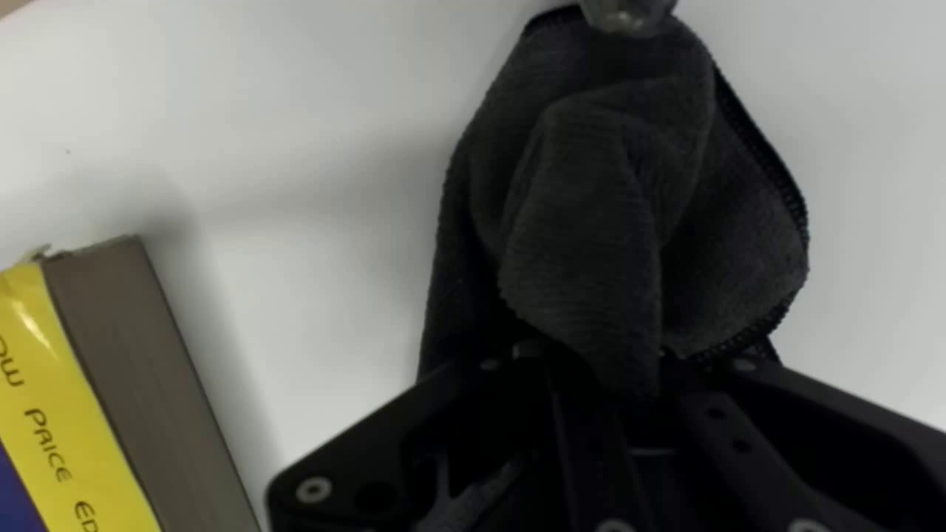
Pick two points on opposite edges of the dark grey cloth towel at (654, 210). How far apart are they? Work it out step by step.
True size ≈ 9.4 cm
Opposite edges: (444, 185), (805, 228)
Size in pixels = sqrt((805 - 444)^2 + (228 - 185)^2) = 364 px
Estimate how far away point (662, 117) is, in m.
0.12
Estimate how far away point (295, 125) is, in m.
0.16
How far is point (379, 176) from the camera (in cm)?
16.5
